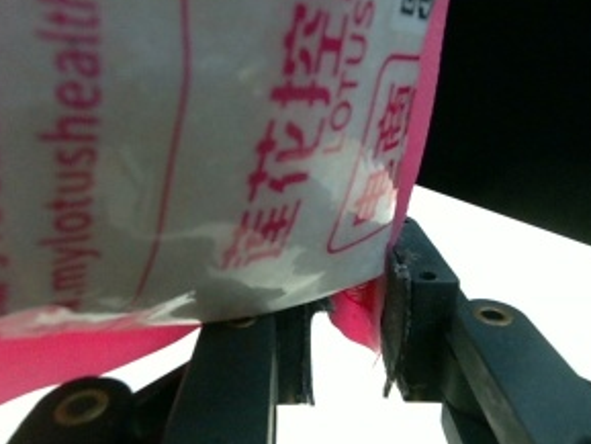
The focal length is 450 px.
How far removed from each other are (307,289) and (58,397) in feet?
0.129

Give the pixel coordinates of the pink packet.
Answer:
[123, 144]

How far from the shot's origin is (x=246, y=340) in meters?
0.068

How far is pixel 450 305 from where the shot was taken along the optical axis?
7.6 centimetres

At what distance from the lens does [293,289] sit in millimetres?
74

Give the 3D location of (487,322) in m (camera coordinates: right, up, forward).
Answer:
(0.031, -0.016, 0.070)

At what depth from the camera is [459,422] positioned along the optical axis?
0.237 feet

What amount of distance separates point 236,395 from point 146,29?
0.043 meters

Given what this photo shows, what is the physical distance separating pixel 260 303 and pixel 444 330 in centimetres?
3.2

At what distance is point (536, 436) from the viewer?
0.048 metres

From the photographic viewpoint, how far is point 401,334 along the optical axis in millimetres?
79

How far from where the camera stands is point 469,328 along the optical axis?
0.223 feet

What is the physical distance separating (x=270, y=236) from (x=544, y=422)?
4.1 cm

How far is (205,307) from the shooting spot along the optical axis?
6.9 centimetres

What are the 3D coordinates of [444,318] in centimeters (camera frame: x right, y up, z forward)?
(2.6, -1.7, 7.7)
